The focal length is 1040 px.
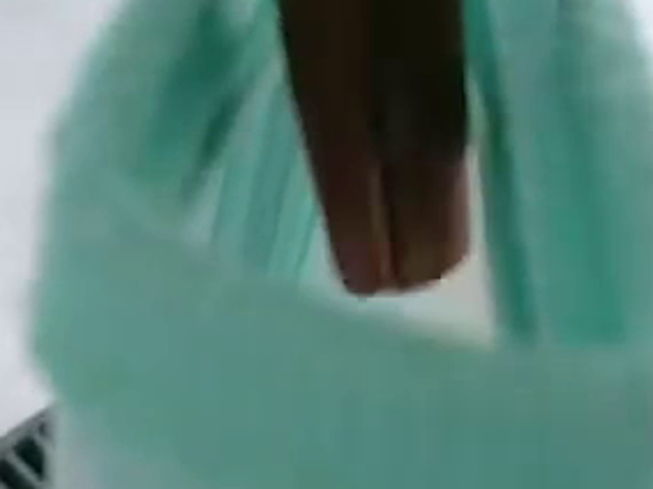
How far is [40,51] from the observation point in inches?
16.26

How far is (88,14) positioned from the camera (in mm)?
437

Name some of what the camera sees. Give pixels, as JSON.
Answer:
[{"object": "pouch", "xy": [368, 460]}]

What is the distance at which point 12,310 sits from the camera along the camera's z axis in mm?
312

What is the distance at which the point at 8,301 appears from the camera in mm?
314

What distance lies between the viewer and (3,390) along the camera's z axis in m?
0.289
